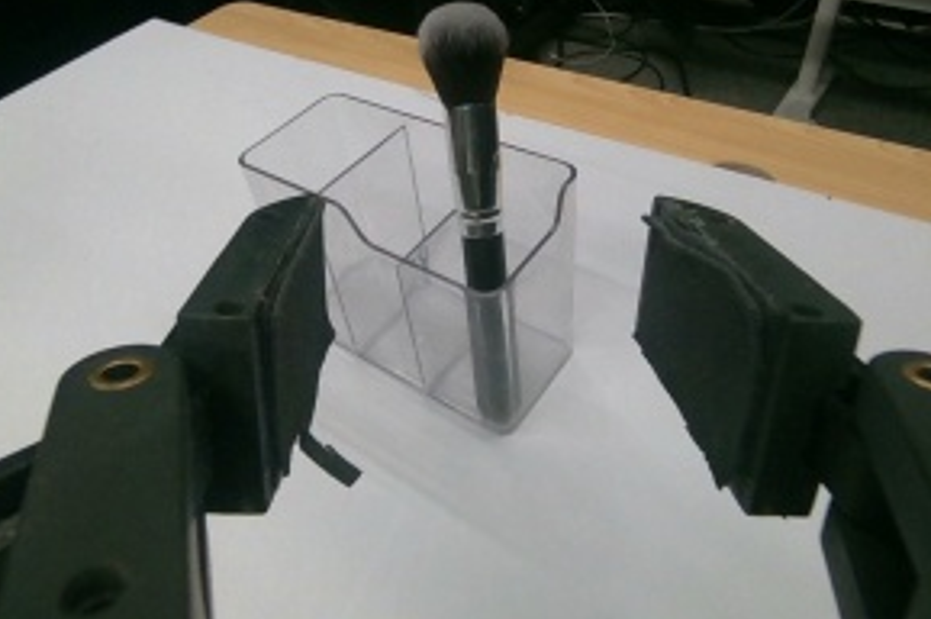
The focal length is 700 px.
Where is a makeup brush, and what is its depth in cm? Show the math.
Pixel: (462, 33)
Opposite edges: (462, 4), (473, 384)
Size in the image = sqrt((473 - 462)**2 + (384 - 4)**2) = 380 px
Actual size ~ 14.2 cm
Depth = focal length * actual size / size in the image = 700 * 14.2 / 380 = 26.2 cm
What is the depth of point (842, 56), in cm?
173.8
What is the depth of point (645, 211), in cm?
38.4
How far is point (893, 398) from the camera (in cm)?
6.5
